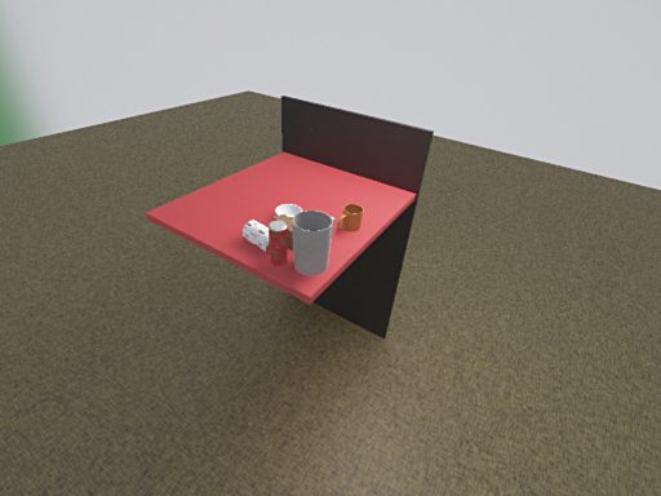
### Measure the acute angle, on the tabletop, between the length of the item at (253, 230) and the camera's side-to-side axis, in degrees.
41°

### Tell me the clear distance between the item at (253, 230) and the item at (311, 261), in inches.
3 inches

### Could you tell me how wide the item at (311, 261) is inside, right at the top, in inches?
4 inches

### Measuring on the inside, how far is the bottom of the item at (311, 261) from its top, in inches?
6 inches

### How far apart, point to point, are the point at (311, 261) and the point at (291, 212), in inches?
14 inches

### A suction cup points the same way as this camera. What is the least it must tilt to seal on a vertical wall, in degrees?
36°

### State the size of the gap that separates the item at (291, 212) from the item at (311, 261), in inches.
7 inches

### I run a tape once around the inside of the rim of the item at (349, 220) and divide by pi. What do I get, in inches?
3 inches

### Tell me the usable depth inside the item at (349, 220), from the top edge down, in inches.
3 inches

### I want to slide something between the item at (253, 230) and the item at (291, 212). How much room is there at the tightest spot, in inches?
4 inches

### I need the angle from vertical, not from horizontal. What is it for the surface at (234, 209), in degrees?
90°

